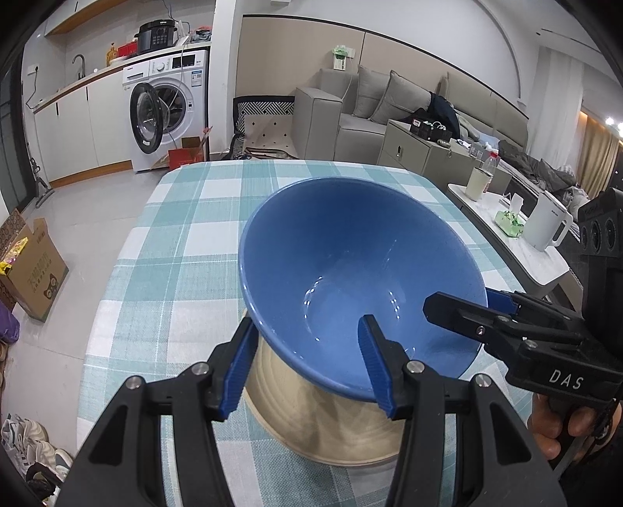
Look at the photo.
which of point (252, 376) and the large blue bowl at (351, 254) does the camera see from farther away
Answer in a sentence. The more distant is the large blue bowl at (351, 254).
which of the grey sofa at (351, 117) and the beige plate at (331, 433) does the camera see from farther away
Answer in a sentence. The more distant is the grey sofa.
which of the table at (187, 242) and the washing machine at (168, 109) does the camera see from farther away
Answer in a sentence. The more distant is the washing machine.
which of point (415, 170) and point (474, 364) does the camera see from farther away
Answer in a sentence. The more distant is point (415, 170).
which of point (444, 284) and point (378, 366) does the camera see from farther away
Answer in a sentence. The more distant is point (444, 284).
